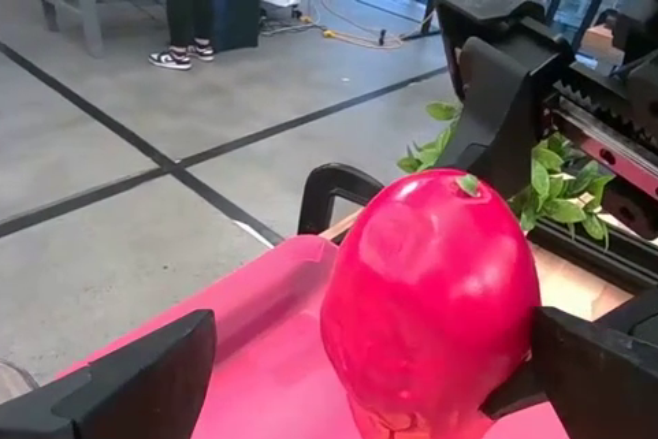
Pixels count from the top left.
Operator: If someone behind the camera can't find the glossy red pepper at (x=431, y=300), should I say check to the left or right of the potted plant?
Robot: left
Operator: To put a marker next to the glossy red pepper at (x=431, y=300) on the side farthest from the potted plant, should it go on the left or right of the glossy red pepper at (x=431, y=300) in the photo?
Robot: left
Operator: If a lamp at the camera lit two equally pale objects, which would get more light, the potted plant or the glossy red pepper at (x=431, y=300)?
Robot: the glossy red pepper
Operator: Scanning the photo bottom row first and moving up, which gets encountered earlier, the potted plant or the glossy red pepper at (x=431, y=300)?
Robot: the glossy red pepper
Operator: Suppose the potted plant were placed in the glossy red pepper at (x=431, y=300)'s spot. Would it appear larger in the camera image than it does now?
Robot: yes
